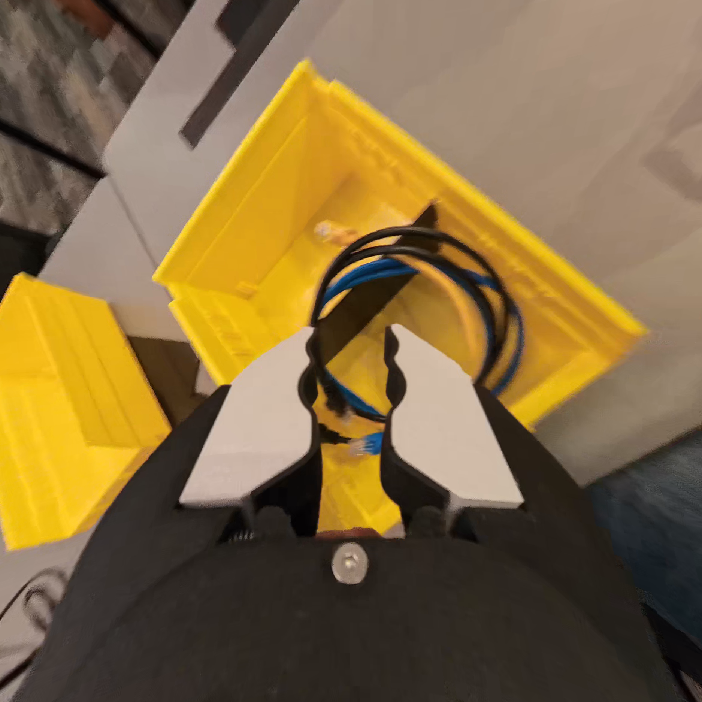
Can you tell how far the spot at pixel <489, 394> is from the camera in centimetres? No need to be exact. 9 centimeters from the camera.
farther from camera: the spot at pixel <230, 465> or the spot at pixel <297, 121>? I think the spot at pixel <297, 121>.
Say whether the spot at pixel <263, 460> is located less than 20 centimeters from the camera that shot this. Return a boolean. true
